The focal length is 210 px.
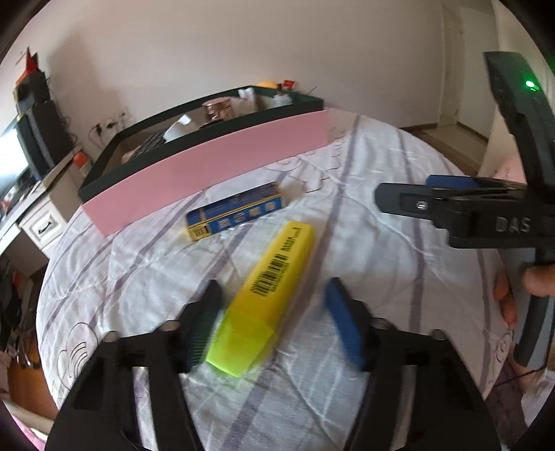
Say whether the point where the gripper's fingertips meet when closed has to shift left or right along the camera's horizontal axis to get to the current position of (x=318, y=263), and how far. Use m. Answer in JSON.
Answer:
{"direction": "right", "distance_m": 0.029}

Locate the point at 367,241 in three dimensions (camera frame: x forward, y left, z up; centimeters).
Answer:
(13.4, -6.4, -0.9)

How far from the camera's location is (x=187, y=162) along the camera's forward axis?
18.0 centimetres

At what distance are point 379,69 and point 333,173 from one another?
1.994m

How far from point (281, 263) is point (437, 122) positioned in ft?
11.461

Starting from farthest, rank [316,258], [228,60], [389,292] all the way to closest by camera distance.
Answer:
[228,60] → [316,258] → [389,292]

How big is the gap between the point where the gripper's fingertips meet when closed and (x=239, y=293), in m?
0.030

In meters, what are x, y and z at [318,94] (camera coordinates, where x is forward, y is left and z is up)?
(1.331, -0.342, 0.988)

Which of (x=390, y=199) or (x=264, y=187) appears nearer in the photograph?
(x=390, y=199)

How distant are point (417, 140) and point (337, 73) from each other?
58.95 inches

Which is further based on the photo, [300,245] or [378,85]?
[378,85]

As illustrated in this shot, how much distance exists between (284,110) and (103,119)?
1.275 m

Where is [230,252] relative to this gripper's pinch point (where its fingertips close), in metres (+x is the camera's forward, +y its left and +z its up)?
(0.013, 0.028, 0.018)

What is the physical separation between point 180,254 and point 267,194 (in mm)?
80

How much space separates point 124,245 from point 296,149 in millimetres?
202

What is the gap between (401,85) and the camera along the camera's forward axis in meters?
1.522

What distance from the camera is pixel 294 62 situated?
1105mm

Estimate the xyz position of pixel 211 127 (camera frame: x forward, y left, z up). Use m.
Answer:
(0.173, 0.055, 0.091)

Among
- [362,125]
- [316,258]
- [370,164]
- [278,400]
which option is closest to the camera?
[278,400]

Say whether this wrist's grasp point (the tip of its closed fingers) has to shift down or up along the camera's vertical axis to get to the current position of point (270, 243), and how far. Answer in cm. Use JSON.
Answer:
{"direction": "up", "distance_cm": 2.5}

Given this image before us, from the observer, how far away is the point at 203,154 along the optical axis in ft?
0.597

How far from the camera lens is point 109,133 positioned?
0.887 metres

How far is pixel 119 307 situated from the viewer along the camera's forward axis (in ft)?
0.378

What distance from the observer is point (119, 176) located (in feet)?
0.508

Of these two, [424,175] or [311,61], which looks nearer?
[424,175]

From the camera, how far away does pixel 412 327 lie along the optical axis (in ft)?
0.284

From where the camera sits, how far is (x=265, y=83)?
1016 millimetres
